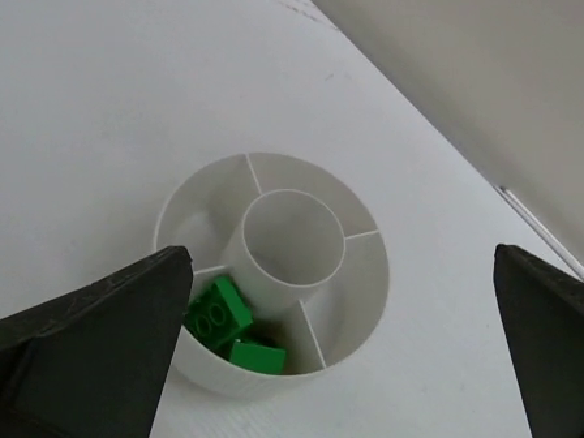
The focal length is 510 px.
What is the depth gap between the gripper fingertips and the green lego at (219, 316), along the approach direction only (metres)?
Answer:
approximately 0.053 m
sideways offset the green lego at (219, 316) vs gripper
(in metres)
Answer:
left by 0.075 m
